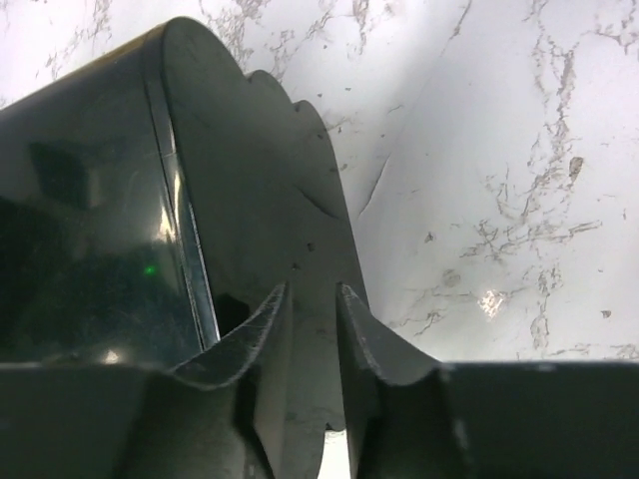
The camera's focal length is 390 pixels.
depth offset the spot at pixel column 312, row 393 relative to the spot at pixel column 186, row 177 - 4.9 cm
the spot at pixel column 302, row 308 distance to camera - 18.5 cm
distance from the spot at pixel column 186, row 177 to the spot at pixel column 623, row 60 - 26.9 cm
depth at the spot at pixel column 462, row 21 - 26.6 cm
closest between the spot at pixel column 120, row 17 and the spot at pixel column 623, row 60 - The spot at pixel column 623, row 60
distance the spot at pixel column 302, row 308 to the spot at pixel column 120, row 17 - 35.5 cm
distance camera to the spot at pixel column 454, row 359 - 28.1 cm
